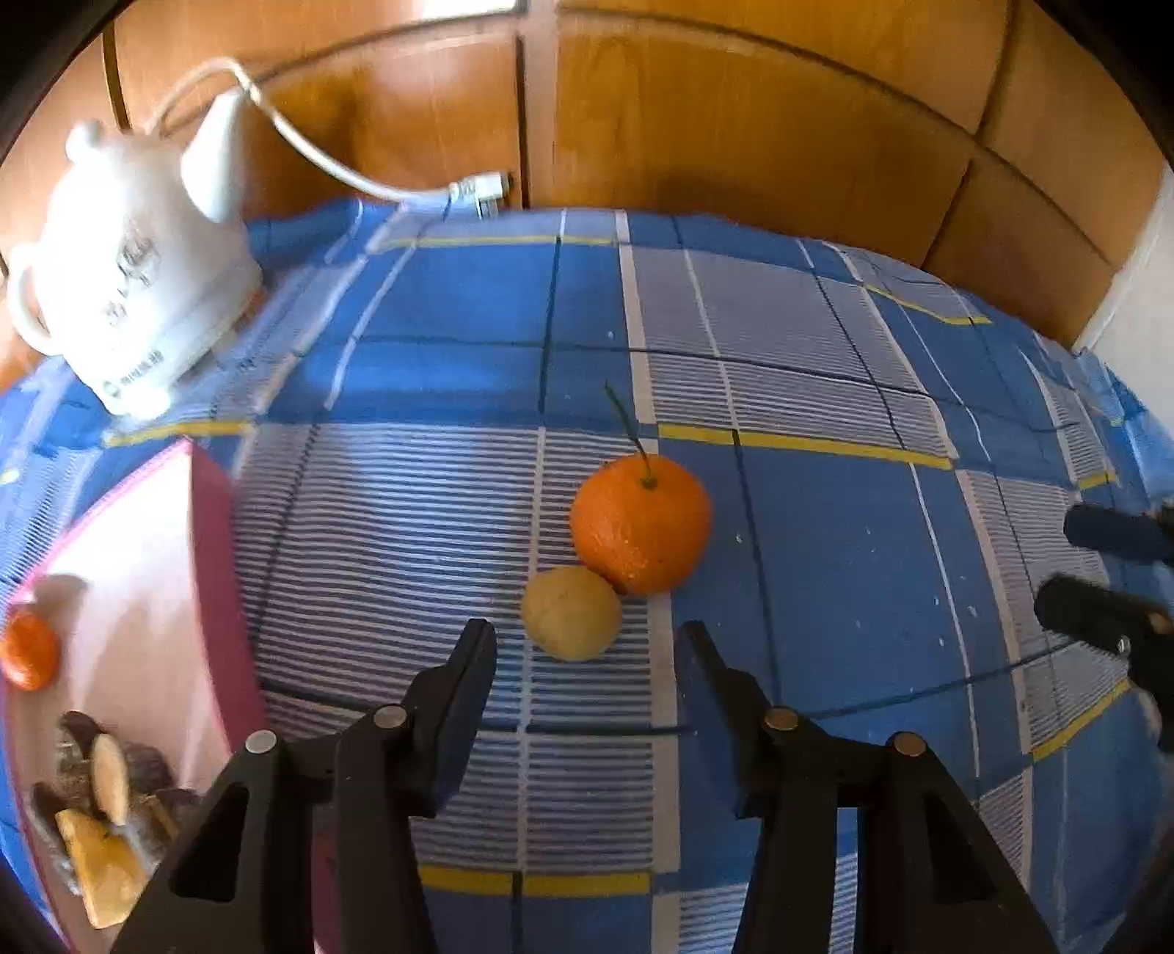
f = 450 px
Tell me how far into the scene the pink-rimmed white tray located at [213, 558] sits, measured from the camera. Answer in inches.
4.5 inches
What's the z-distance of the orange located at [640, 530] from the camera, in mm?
118 millimetres
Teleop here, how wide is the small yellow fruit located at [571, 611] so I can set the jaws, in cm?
2.7 centimetres
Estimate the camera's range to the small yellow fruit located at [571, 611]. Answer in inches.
4.5 inches
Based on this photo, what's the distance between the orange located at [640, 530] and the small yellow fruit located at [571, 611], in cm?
2.8 centimetres
